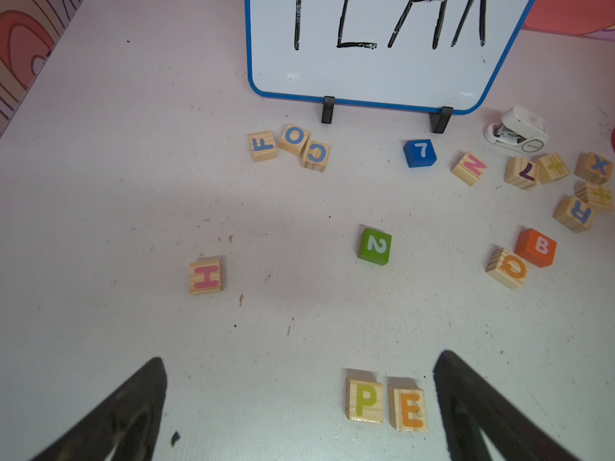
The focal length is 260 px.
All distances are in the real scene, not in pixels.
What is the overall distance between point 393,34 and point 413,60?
0.122 ft

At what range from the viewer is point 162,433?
21.8 centimetres

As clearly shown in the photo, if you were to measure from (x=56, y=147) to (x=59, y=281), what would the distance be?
0.528 feet

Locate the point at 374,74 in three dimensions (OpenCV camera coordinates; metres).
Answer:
(0.079, -0.177, 0.317)

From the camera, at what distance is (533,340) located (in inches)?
11.20

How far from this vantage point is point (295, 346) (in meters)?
0.254

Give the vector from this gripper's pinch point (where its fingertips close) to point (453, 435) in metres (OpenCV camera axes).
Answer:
(0.054, 0.013, -0.008)

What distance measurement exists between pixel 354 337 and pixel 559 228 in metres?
0.283

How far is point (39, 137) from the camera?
0.965 feet

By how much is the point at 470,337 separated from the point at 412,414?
0.098 metres

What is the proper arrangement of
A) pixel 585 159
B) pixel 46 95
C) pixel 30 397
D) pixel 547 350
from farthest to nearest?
pixel 585 159, pixel 46 95, pixel 547 350, pixel 30 397

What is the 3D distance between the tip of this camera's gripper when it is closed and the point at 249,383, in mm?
173

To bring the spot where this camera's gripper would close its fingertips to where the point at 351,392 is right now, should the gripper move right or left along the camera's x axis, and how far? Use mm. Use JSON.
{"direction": "right", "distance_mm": 45}

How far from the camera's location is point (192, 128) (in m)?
0.322

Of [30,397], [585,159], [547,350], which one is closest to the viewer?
[30,397]

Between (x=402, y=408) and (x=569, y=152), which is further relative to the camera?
(x=569, y=152)

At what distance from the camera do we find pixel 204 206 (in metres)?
0.290

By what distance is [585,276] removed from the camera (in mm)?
316

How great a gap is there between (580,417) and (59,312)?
0.511m

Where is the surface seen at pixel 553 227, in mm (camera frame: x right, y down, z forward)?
(294, -4, 333)

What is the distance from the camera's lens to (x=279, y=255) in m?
0.282

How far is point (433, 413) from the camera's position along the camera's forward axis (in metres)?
0.251

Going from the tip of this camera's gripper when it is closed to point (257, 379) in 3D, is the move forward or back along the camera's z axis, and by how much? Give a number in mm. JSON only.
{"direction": "forward", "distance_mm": 145}

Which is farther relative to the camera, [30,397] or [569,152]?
[569,152]

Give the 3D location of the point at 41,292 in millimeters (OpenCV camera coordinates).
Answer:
(-269, 58, 241)

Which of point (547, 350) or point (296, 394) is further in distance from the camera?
point (547, 350)

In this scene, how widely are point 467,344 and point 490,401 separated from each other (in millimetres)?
237
